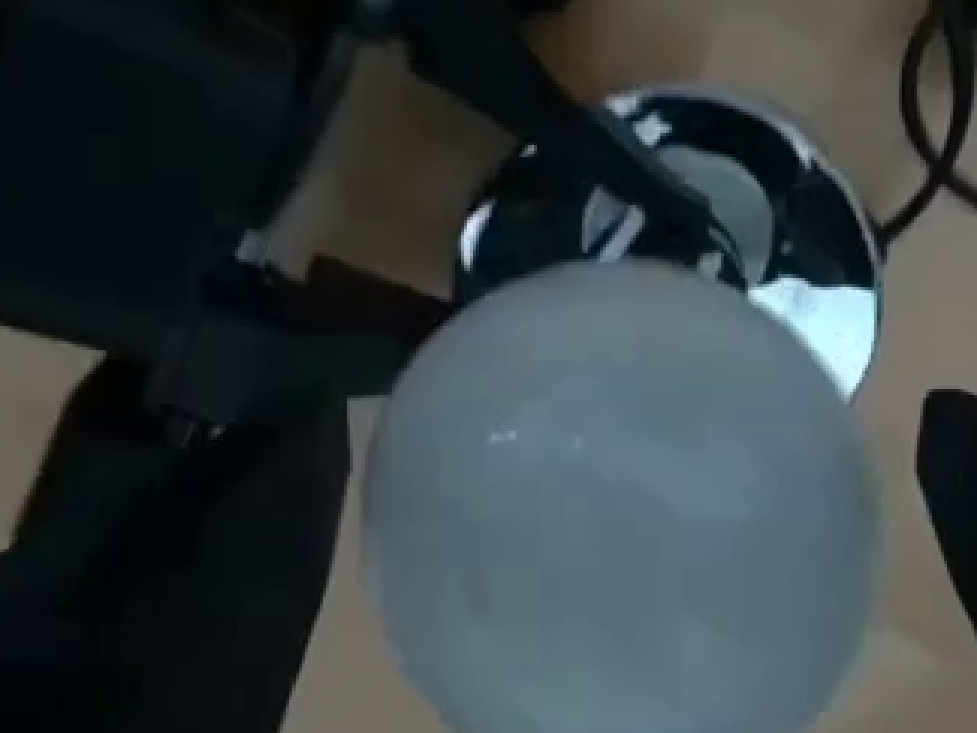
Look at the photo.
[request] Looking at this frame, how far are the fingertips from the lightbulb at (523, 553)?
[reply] 2.2 centimeters
